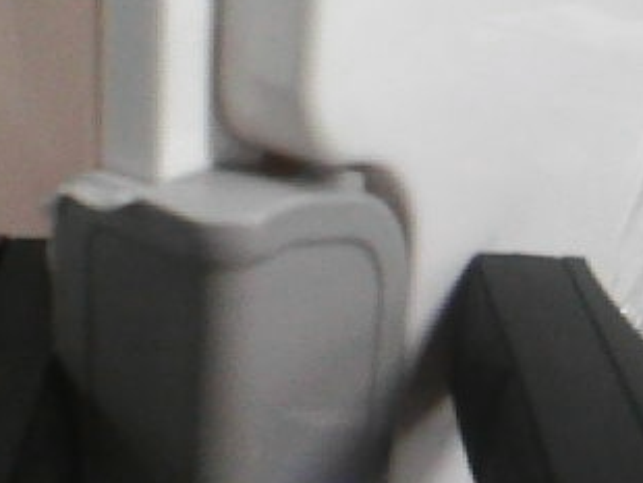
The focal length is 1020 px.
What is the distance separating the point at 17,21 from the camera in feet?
0.320

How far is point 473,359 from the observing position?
0.106m

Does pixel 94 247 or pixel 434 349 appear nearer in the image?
pixel 94 247

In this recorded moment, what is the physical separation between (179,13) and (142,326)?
2.7cm

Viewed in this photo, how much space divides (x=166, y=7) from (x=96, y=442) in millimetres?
41

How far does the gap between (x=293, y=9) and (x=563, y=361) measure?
0.128ft

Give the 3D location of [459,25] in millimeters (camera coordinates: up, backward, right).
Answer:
(22, -102, 14)

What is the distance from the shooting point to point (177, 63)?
3.47 inches

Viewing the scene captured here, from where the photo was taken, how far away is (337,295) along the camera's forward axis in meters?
0.095

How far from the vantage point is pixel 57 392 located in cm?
9.4

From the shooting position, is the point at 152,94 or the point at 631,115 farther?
the point at 631,115

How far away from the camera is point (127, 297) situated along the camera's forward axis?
0.292 ft

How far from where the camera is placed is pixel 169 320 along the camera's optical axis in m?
0.087

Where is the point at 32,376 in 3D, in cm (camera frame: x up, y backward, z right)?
(-1.2, -9.0, -2.5)

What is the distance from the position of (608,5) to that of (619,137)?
23 millimetres

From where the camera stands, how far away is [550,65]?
117mm

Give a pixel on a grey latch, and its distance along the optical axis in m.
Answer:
[229,351], 0.087 m

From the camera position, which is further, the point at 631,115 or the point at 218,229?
the point at 631,115
